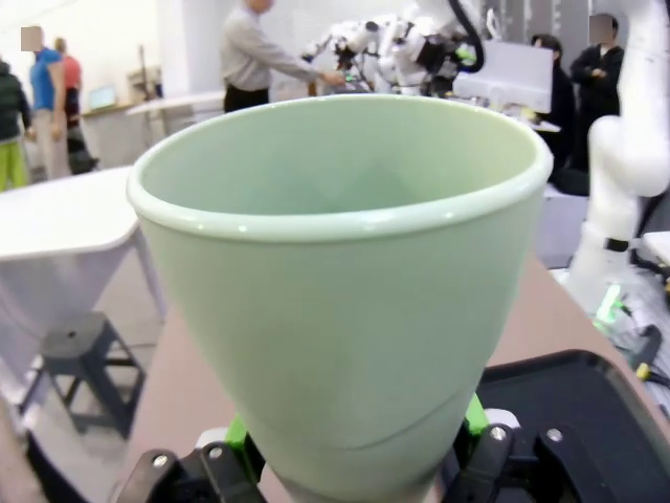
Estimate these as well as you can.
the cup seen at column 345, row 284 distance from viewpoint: 4.9 cm
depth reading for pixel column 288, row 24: 392.5 cm
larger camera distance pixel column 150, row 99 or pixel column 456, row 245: Pixel column 150, row 99
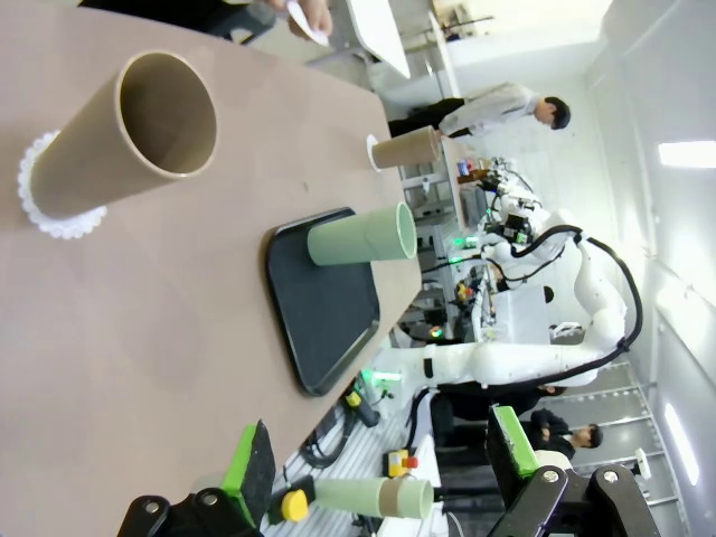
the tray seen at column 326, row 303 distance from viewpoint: 67.7 cm
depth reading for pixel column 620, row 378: 406.9 cm
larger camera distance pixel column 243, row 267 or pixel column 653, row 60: Pixel column 653, row 60
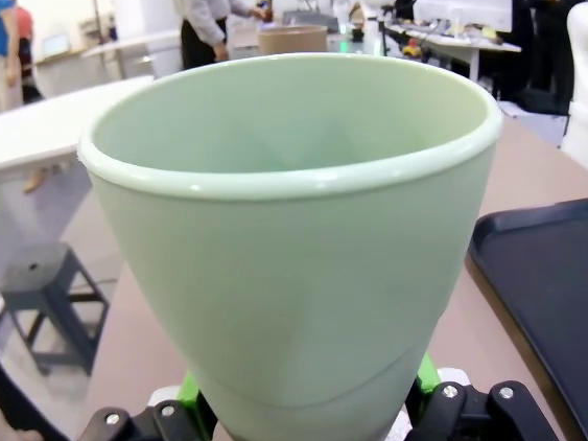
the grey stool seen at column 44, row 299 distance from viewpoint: 98.3 cm
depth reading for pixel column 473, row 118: 7.1 cm
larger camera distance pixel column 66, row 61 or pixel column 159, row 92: Pixel column 66, row 61
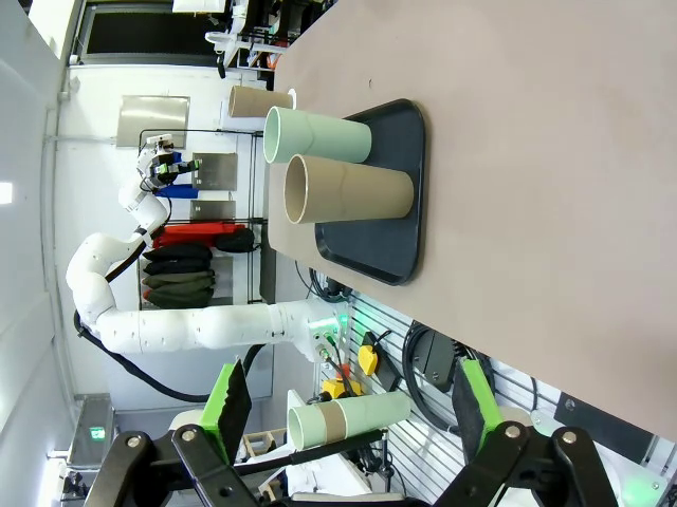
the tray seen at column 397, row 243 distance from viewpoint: 54.4 cm
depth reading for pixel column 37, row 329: 295.6 cm
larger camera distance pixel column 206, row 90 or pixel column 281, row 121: Pixel column 206, row 90
